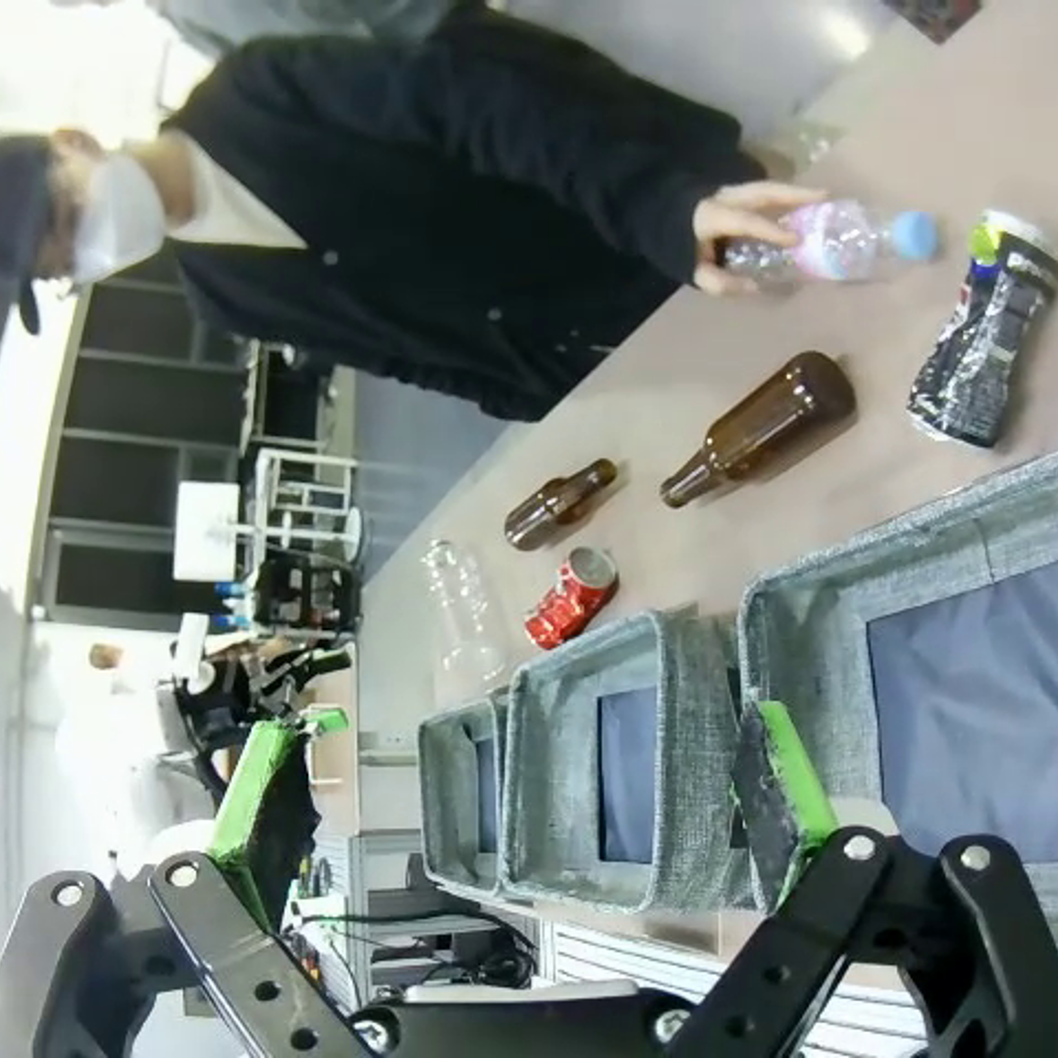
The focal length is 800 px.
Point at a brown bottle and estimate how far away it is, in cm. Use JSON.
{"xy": [792, 408], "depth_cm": 51.0}
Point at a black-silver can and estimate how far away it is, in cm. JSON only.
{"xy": [959, 397], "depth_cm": 37.6}
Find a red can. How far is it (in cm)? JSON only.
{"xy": [587, 583], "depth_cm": 78.1}
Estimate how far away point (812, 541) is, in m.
0.543
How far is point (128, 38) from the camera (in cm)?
396.1
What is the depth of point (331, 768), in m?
2.340
